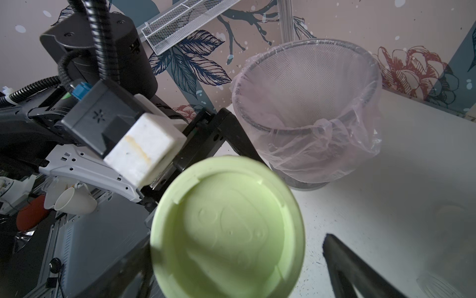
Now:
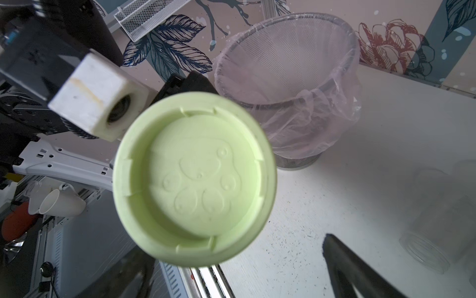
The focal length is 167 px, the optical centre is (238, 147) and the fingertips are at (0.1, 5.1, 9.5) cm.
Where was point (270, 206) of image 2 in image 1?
[299, 267]
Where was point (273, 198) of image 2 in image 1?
[302, 259]
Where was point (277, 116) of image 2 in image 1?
[294, 142]
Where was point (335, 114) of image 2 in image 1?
[354, 144]
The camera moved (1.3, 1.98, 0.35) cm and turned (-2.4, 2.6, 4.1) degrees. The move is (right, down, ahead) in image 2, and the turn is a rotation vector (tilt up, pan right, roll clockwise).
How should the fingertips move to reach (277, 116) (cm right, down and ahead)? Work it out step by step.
Match in image 1: (294, 142)
Lens distortion: small, but non-square pixels can throw off triangulation
Depth by eye ~ 24.5 cm
Right of the camera ~ 5.6 cm
Down from the camera ~ -4.2 cm
From the fingertips = (right, down, depth) - fingertips = (5.6, -4.2, 24.5) - (0.1, 5.1, 9.5) = (5.5, -9.3, 15.0) cm
Would closing now pinch that exact spot? no
